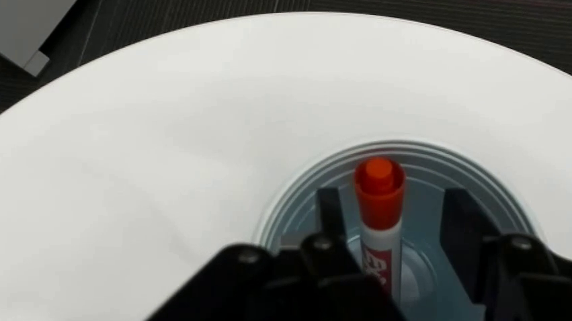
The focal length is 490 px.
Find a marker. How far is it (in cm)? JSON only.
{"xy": [379, 174], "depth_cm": 16.9}
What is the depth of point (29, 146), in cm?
31.1
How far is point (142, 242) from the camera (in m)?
0.289
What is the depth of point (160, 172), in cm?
29.9
